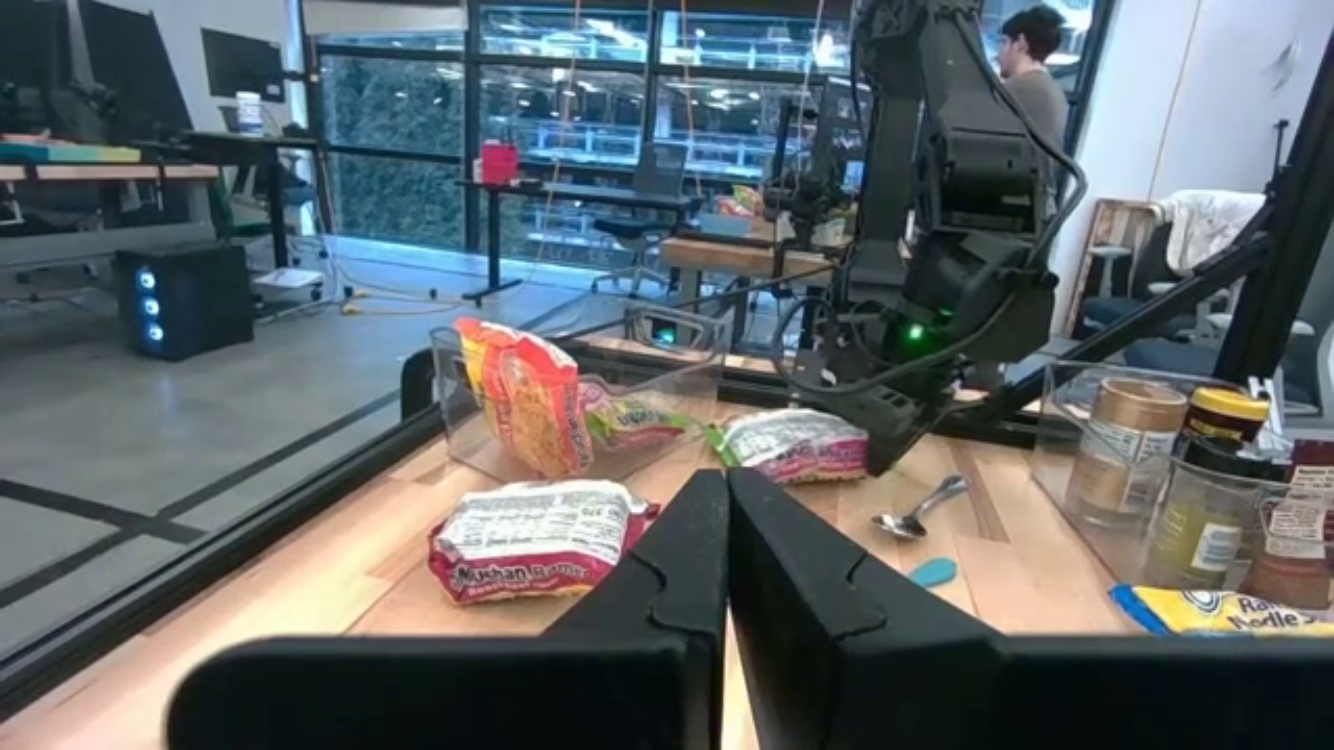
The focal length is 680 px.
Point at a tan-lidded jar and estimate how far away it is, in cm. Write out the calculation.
Pixel: (1137, 415)
Endpoints: (1101, 521), (1148, 381)
Size in pixels = √((1148 − 1101)² + (521 − 381)²) = 148 px
True size ≈ 12.0 cm
Distance from the camera = focal length × true size ÷ size in pixels = 680 × 12.0 ÷ 148 = 55.1 cm
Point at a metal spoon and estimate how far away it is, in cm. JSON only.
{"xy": [905, 528], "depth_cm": 50.9}
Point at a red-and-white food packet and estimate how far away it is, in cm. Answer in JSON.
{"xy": [530, 540], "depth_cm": 38.0}
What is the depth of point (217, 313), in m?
3.298
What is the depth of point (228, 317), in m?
3.348
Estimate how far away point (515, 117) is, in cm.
449.9
